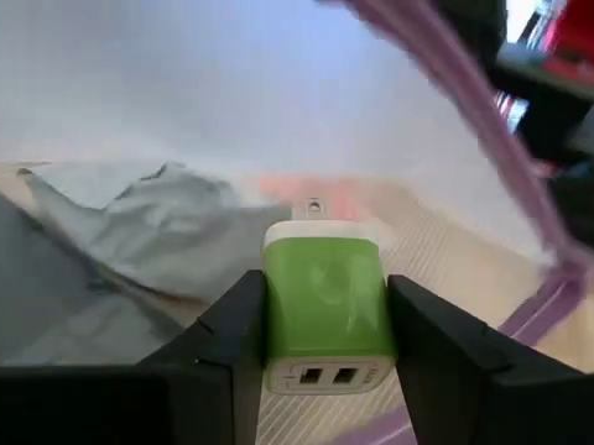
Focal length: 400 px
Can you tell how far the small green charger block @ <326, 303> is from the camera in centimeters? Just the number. 9
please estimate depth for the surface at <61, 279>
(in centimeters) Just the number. 18
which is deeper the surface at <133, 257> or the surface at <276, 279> surface at <133, 257>
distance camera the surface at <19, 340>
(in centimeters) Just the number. 15
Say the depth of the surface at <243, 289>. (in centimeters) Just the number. 9
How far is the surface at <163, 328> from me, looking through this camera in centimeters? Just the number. 17
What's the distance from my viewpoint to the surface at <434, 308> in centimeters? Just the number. 8
